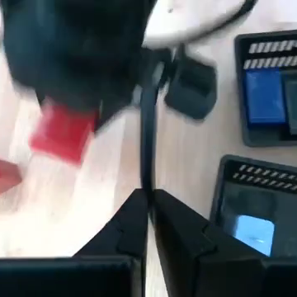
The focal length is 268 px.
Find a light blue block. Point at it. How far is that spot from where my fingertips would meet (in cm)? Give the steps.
Where the fingertips would meet: at (147, 198), depth ≈ 11.0 cm
Light blue block: at (253, 232), depth ≈ 21.5 cm
Ahead = object depth − fingertip depth = 21.5 − 11.0 = 10.5 cm
Right of the fingertips ≈ 9.6 cm
Down from the fingertips ≈ 4.6 cm
Straight-line distance = √(ahead² + right² + down²) = √(10.5² + 9.6² + 4.6²) = 15.0 cm
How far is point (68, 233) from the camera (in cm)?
29.6
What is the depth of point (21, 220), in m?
0.308
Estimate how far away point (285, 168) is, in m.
0.224
